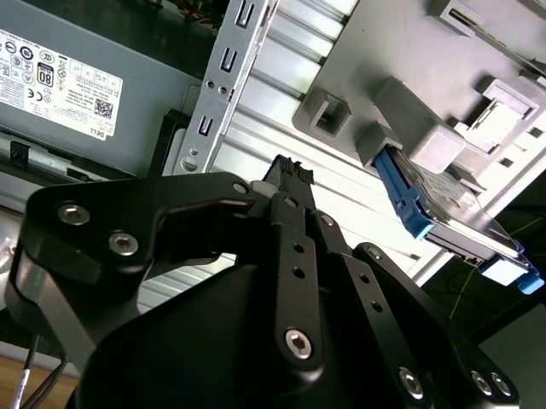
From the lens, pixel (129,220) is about 7.8 cm away.
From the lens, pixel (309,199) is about 13.7 cm away.
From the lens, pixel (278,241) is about 9.2 cm away.
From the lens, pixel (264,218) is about 11.1 cm away.
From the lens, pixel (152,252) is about 7.3 cm away.
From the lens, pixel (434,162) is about 22.0 cm away.
